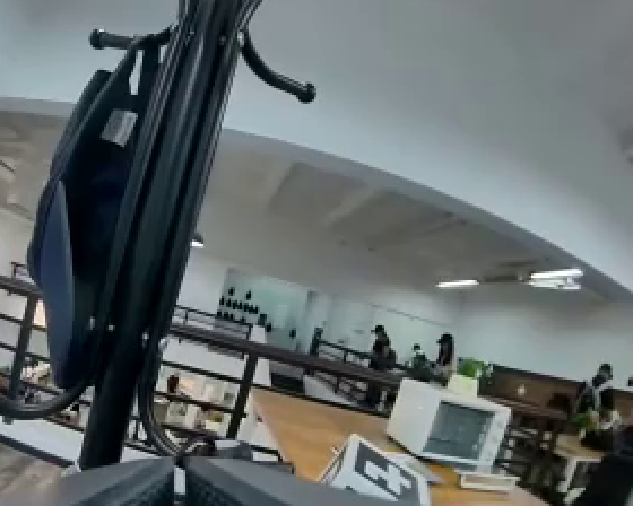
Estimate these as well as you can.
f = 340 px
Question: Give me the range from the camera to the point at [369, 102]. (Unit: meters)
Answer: 2.11 m

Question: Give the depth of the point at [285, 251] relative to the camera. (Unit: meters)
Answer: 3.50 m

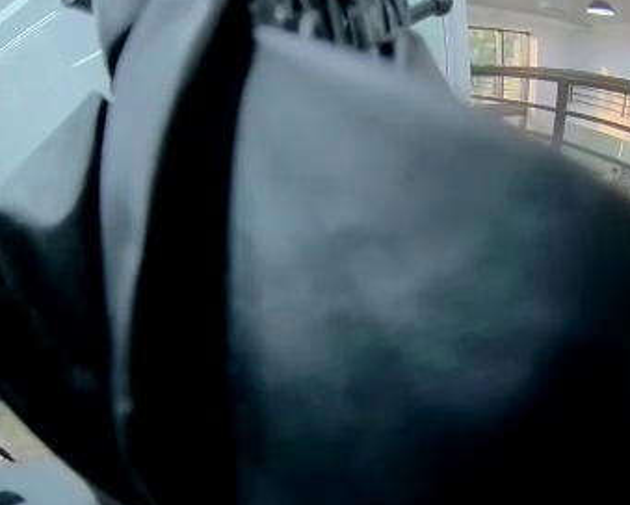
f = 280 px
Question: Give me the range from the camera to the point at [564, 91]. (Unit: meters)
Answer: 1.15 m

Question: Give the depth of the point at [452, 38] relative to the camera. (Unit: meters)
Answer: 1.54 m

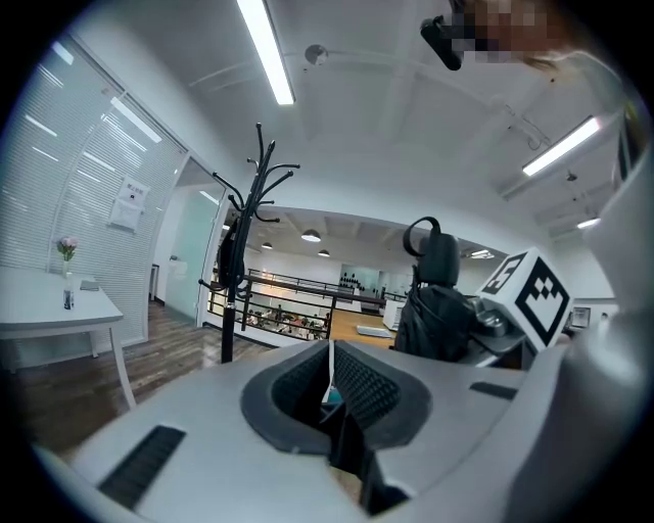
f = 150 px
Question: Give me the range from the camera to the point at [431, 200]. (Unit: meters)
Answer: 2.07 m

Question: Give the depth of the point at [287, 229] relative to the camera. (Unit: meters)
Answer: 3.96 m

